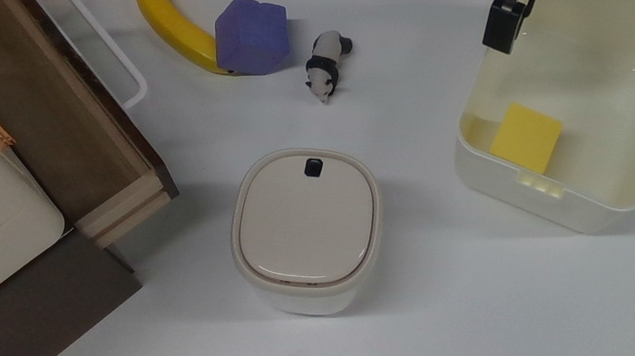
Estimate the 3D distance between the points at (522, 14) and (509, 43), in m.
0.031
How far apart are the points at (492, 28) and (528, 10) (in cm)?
4.1
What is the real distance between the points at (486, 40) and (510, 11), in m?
0.051
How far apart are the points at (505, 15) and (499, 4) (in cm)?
1.2
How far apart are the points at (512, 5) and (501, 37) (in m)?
0.048
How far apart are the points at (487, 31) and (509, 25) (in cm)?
2.6
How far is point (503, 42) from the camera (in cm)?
74.5
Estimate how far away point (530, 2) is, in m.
0.740
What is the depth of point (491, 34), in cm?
74.8
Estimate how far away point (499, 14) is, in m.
0.710
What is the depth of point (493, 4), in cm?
70.8
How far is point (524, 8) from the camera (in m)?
0.744
